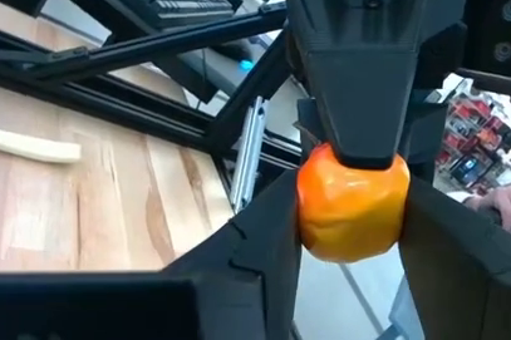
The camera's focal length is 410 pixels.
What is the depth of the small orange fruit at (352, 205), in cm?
9.2
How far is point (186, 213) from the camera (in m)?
0.418
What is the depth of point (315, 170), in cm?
9.3
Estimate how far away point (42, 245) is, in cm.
28.3
